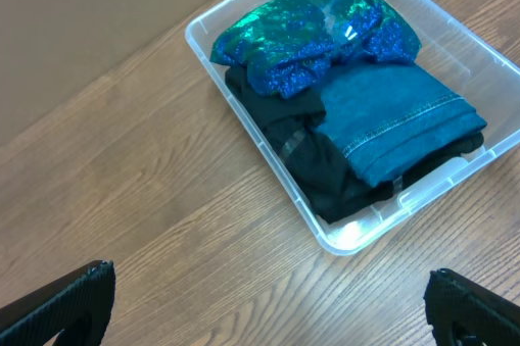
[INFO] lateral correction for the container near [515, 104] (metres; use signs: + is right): +0.27
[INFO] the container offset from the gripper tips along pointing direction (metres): 0.28
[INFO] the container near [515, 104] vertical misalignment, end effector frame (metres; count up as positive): -0.03
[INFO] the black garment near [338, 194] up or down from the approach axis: down
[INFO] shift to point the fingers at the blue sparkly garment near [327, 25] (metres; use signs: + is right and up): (+0.07, +0.05)
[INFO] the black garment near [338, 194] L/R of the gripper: right
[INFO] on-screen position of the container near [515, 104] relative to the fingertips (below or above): above
